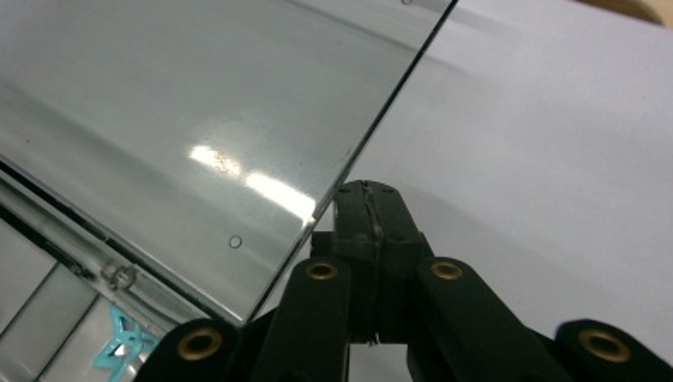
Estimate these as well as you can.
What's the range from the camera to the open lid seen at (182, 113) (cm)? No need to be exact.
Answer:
I'd say 15 cm.
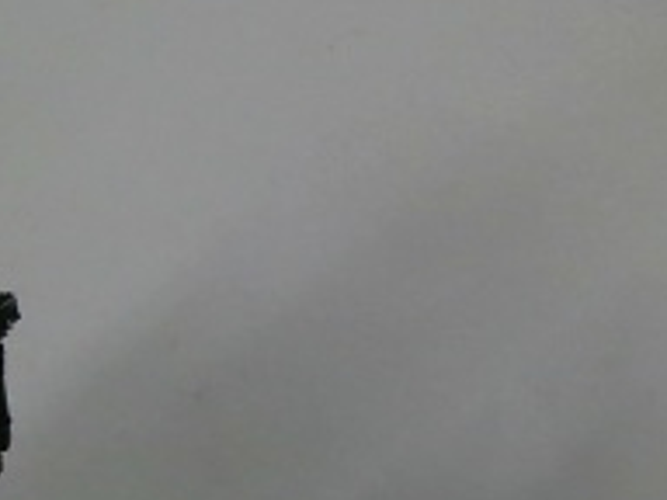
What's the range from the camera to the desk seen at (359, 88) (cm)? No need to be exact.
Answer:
I'd say 19 cm.
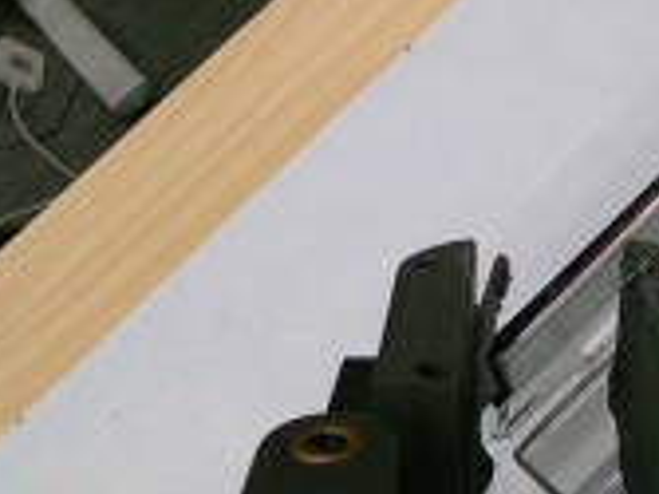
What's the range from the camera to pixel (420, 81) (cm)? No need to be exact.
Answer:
I'd say 33 cm.
